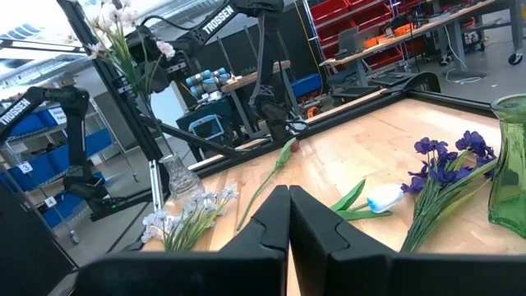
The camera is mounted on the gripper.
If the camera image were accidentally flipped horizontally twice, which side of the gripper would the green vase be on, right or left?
right

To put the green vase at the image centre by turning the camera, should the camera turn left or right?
right

